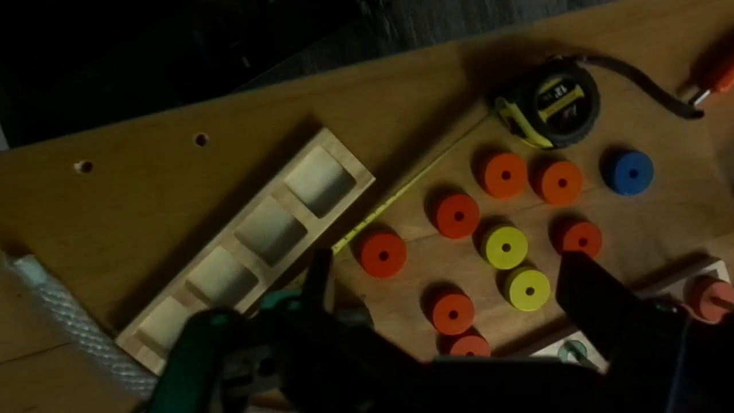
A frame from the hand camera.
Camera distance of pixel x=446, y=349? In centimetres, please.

34.8cm

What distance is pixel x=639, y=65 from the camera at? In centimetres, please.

34.4cm

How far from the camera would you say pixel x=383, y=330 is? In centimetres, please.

34.5cm

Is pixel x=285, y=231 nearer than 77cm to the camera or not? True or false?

true

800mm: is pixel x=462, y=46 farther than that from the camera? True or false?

false

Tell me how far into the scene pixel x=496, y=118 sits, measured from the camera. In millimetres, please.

333mm

